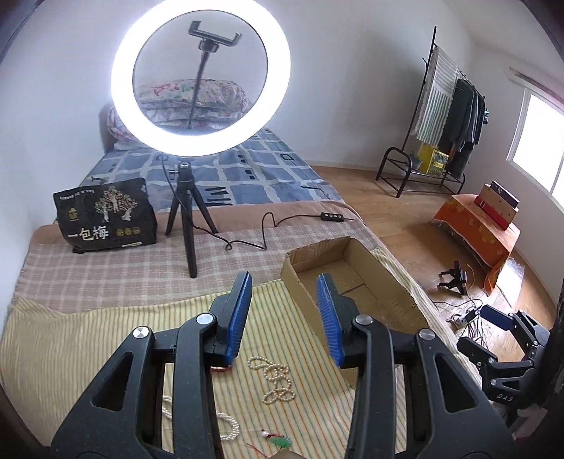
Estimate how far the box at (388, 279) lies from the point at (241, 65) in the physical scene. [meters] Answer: 1.46 metres
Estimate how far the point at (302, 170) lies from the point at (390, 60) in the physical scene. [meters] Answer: 1.59 metres
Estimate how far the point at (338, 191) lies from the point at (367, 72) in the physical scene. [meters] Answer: 1.10 metres
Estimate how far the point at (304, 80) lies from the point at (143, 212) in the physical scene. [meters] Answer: 1.51 metres
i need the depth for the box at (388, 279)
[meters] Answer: 0.37 metres
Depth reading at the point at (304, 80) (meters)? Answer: 1.36 metres
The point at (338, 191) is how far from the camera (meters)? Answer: 1.54 metres
